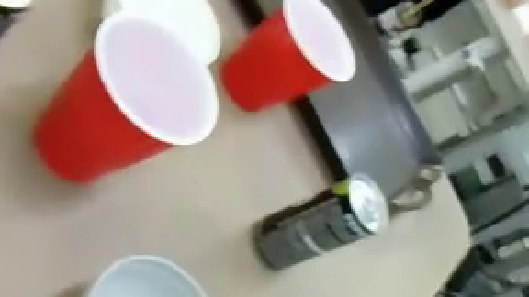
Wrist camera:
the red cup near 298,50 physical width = 80 mm
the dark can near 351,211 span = 128 mm
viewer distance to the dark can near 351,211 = 534 mm
